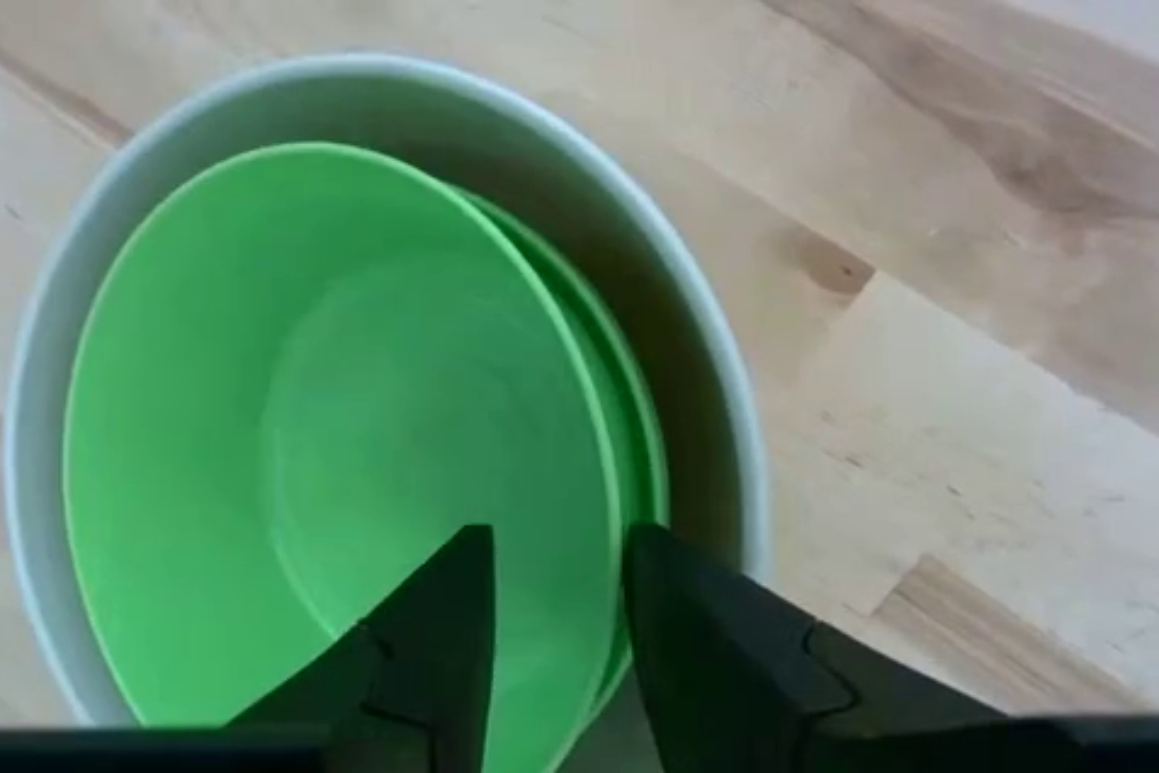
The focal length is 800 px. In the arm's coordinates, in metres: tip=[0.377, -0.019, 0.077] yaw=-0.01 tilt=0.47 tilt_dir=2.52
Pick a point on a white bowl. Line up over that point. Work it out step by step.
White bowl: at (409, 108)
Where the gripper would land: (682, 481)
Offset right in the picture ≈ -0.036 m
Offset up in the picture ≈ 0.070 m
Picture right, in the arm's axes = (cos(yaw), sin(yaw)) = (cos(-0.01), sin(-0.01)) = (1.000, -0.010)
Picture up, in the arm's axes = (-sin(yaw), cos(yaw)) = (0.010, 1.000)
Move = offset right · picture right + offset up · picture up = -0.036 · (1.000, -0.010) + 0.070 · (0.010, 1.000) = (-0.035, 0.070) m
Goal = tip + move = (0.377, -0.019) + (-0.035, 0.070) = (0.342, 0.051) m
Distance to move = √((-0.035)² + 0.070²) = 0.078 m
Lined up already (within 0.02 m)? 0.078 ≥ 0.02, so no
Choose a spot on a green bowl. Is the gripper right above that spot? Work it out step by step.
Green bowl: at (334, 404)
Where the gripper would land: (682, 481)
Offset right in the picture ≈ -0.067 m
Offset up in the picture ≈ 0.018 m
Picture right, in the arm's axes = (cos(yaw), sin(yaw)) = (cos(-0.01), sin(-0.01)) = (1.000, -0.010)
Picture up, in the arm's axes = (-sin(yaw), cos(yaw)) = (0.010, 1.000)
Move = offset right · picture right + offset up · picture up = -0.067 · (1.000, -0.010) + 0.018 · (0.010, 1.000) = (-0.067, 0.019) m
Goal = tip + move = (0.377, -0.019) + (-0.067, 0.019) = (0.310, 0.000) m
Distance to move = √((-0.067)² + 0.019²) = 0.070 m
Lined up (within 0.02 m)? 0.070 ≥ 0.02, so no
